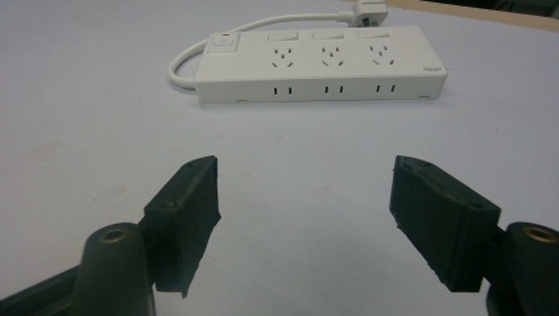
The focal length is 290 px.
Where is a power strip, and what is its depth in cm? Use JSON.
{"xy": [350, 63], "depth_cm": 24.9}
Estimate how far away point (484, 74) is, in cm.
27.0
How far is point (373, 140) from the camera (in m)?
0.223
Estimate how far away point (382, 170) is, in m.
0.203
